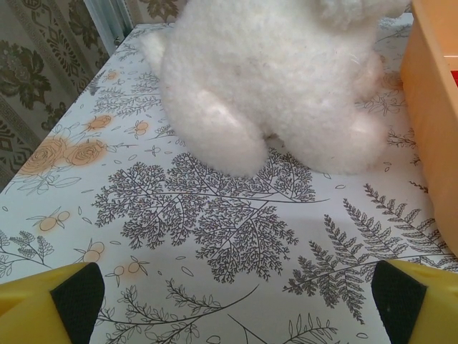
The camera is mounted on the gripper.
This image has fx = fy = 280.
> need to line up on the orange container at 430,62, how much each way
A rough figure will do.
The move is 0.12m right and 0.06m up.
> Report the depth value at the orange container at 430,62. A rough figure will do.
The orange container at 430,62 sits about 0.16m away.
